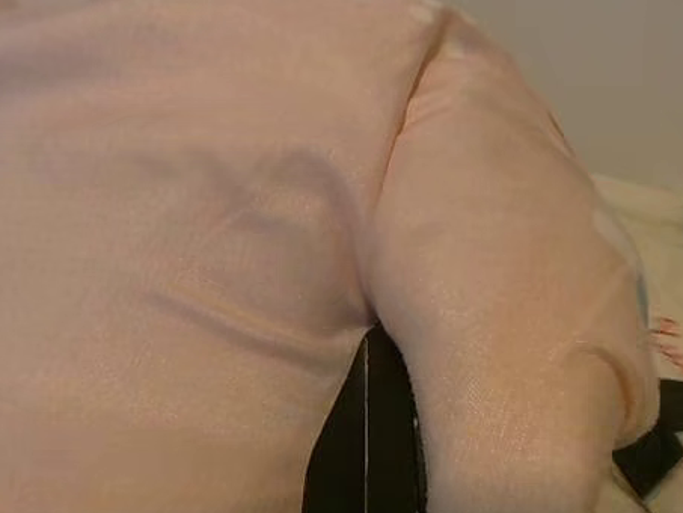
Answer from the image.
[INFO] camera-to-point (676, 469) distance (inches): 19.2
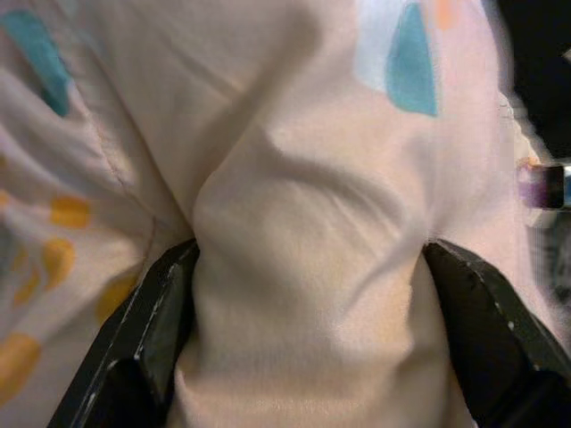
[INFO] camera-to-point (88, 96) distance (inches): 3.6
